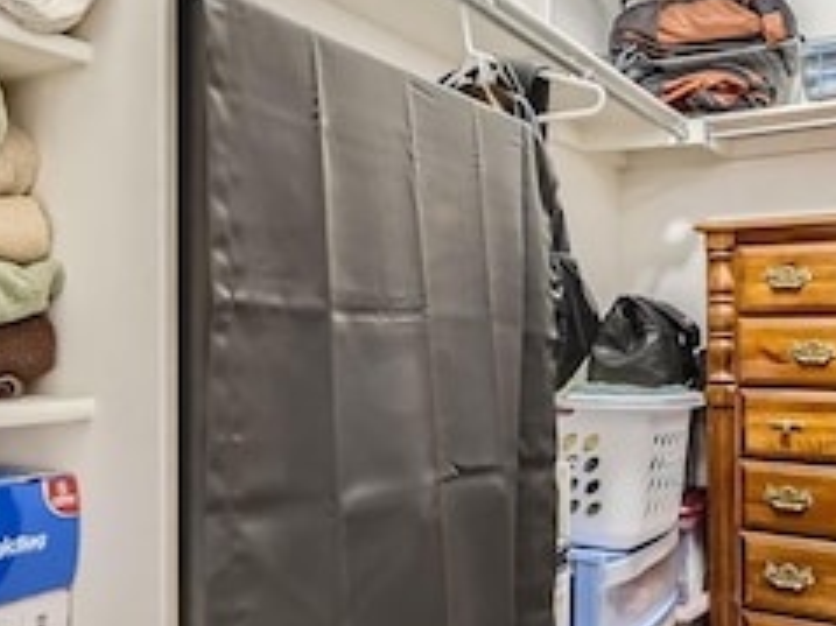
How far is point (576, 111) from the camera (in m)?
1.893
